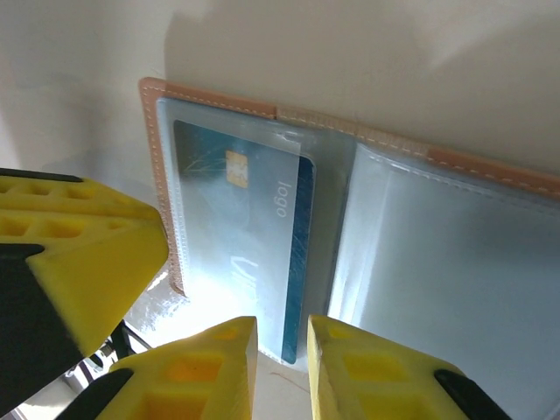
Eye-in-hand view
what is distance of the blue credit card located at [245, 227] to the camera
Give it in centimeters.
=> In camera coordinates, the blue credit card located at [245, 227] has a depth of 11.6 cm.
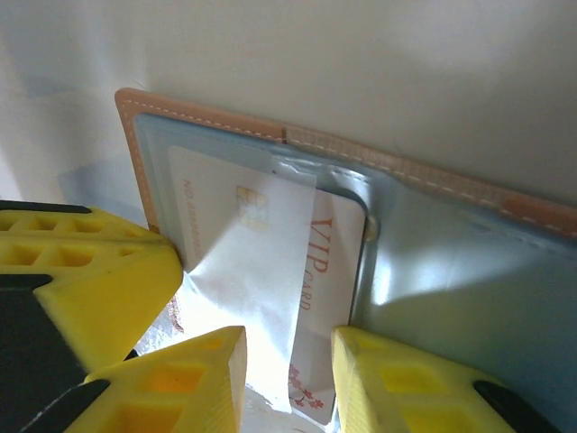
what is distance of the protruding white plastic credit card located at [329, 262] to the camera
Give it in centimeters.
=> In camera coordinates, the protruding white plastic credit card located at [329, 262] has a depth of 8.0 cm.
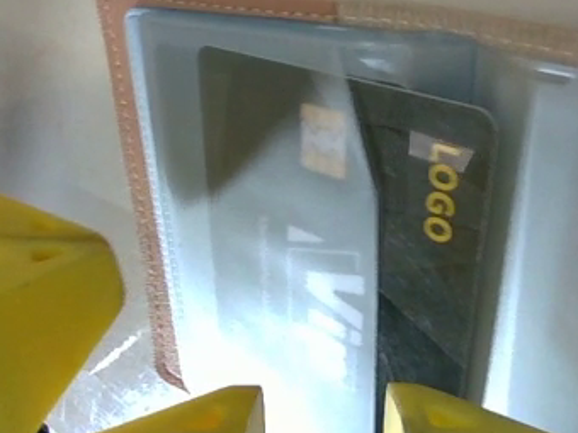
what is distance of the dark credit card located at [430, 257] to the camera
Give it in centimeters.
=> In camera coordinates, the dark credit card located at [430, 257] has a depth of 10.4 cm.
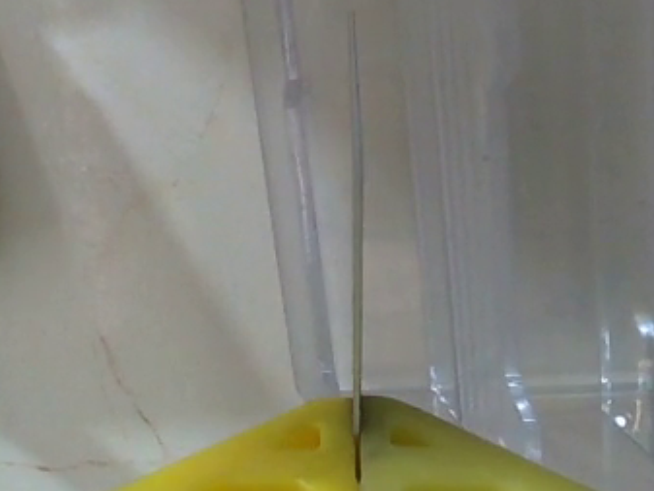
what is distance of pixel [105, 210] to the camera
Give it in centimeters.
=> In camera coordinates, pixel [105, 210] has a depth of 17.8 cm.
